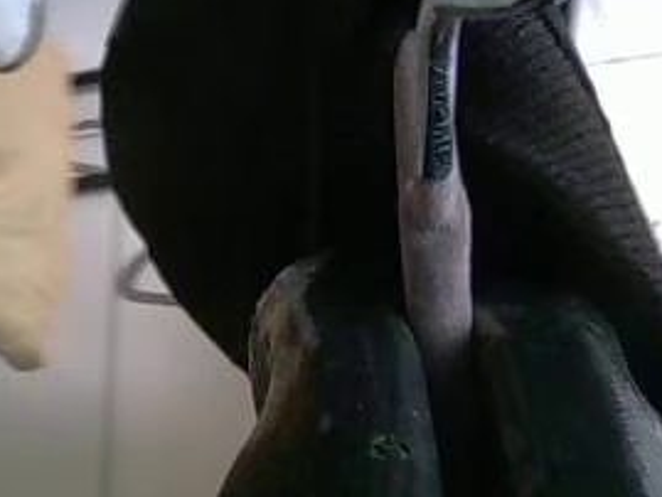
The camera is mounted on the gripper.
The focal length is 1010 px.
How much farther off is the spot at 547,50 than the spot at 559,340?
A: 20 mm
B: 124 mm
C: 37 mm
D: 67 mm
A

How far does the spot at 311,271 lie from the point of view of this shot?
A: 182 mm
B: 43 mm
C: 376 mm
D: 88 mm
D

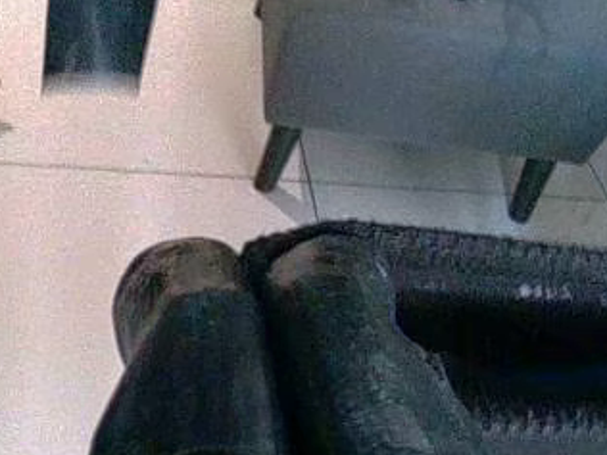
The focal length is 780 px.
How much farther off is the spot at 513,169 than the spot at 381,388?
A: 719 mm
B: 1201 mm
B

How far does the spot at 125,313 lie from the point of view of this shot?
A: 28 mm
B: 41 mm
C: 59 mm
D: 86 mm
D

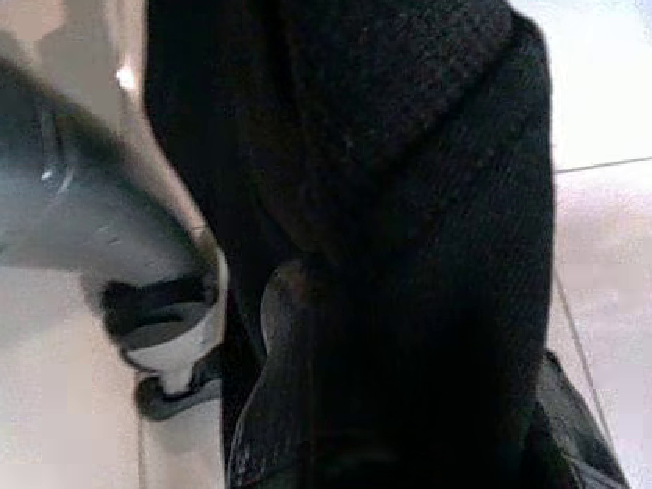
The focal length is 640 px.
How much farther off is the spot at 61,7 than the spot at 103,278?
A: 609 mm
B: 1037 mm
A

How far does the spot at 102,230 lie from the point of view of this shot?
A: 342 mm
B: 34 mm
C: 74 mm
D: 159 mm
A

